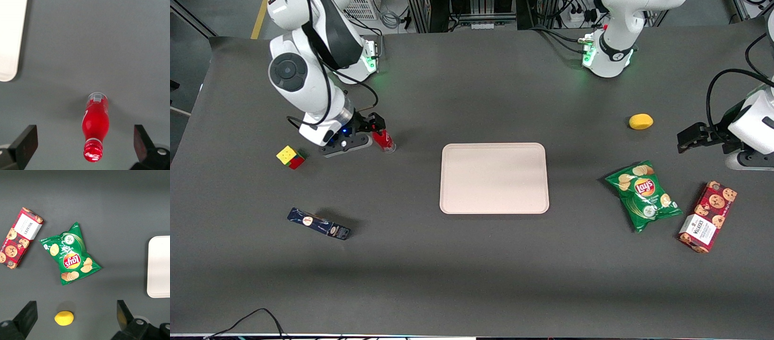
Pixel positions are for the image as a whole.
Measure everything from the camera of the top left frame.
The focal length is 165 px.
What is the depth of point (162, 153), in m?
0.09
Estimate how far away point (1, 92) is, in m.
0.42
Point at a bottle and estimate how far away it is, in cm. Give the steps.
Pixel: (95, 128)
Endpoints: (82, 127), (109, 127)
Size in pixels = 109 - 82 = 27 px
Actual size: about 4.9 cm
Distance = focal length * actual size / size in pixels = 165 * 4.9 / 27 = 29.9 cm
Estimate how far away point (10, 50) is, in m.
0.39
